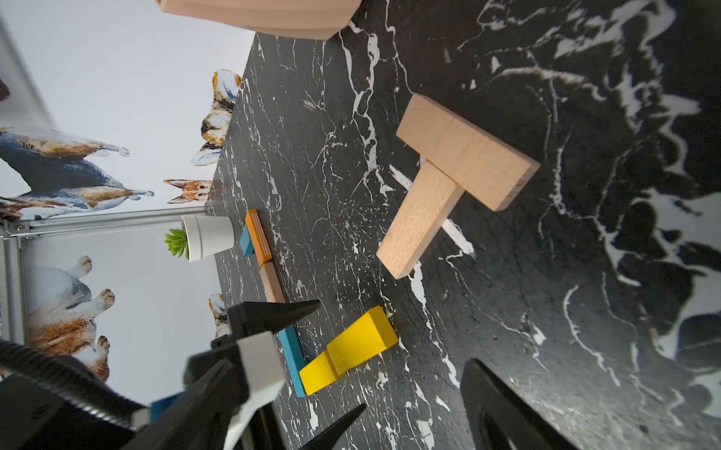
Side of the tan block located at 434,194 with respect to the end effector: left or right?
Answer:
Right.
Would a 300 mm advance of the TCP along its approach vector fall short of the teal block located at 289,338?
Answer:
Nope.
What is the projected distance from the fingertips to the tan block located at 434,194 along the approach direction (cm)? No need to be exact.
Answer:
Around 8 cm.
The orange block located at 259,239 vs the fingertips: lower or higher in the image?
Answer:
Higher.
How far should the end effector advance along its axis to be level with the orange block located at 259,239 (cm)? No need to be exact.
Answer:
Around 30 cm.
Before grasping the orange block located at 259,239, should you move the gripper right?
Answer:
Nope.
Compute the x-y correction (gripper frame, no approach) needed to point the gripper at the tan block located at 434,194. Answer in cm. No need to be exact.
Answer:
Right: 5 cm; up: 4 cm.
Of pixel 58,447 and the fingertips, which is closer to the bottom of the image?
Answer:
Pixel 58,447.
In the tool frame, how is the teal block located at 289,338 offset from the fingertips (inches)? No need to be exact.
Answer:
Left: 3 in; down: 8 in; forward: 8 in.
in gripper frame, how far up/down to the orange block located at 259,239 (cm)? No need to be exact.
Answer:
Down: 11 cm.
